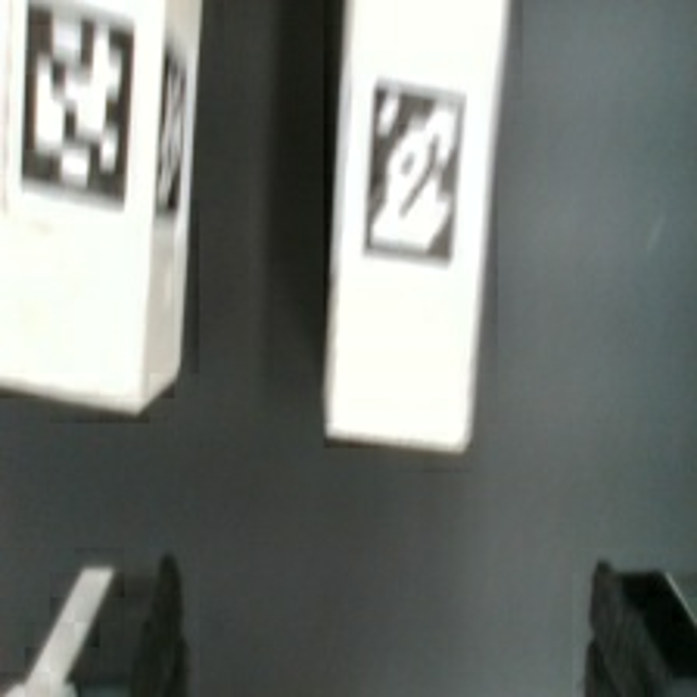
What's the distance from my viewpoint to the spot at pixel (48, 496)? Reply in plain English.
Seen from the camera, the spot at pixel (48, 496) lies at a depth of 12.7cm.
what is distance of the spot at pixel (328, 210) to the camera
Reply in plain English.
The camera is separated from the spot at pixel (328, 210) by 12.6cm.
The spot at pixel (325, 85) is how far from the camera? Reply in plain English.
The camera is separated from the spot at pixel (325, 85) by 12.2cm.
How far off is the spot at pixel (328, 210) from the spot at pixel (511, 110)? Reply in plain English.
The direct distance between the spot at pixel (511, 110) and the spot at pixel (328, 210) works out to 5.0cm.
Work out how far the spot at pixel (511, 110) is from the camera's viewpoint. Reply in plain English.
The spot at pixel (511, 110) sits 12.8cm from the camera.
